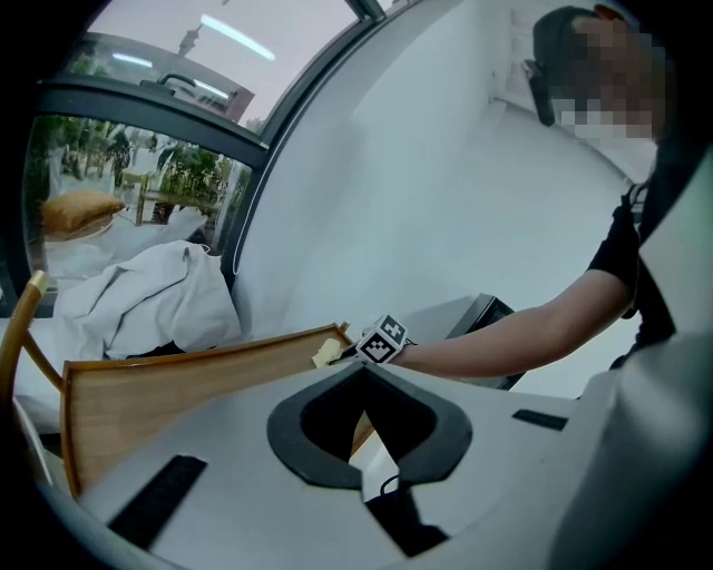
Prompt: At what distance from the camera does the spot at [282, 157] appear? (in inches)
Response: The camera is 17.4 in from the spot at [282, 157].

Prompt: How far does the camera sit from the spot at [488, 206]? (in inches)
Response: It's about 38.0 in away.

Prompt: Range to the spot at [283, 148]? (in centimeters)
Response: The depth is 44.1 cm.

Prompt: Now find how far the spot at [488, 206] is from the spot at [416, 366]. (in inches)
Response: Roughly 50.1 in in a straight line.

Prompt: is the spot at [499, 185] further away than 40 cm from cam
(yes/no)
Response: yes

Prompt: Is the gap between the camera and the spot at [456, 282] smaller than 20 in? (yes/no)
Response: no

